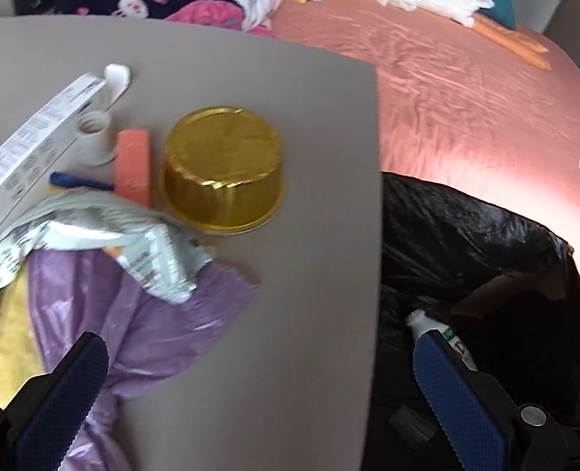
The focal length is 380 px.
(1) What's the distance from my viewpoint to the gold foil cup seen at (224, 169)?
Solution: 19.8 cm
(2) Tell me how far into the scene the pink sheet seen at (476, 96) sits, measured from the camera.
Solution: 95.3 cm
(3) what is distance of the pink eraser-like block seen at (134, 166) to the camera
Solution: 20.8 cm
(4) How far does the camera sit from pixel (311, 390)?
Solution: 17.9 cm
(5) Determine whether the purple bag seen at (134, 327) or the black bag seen at (476, 248) is closer to the camera.
Solution: the purple bag
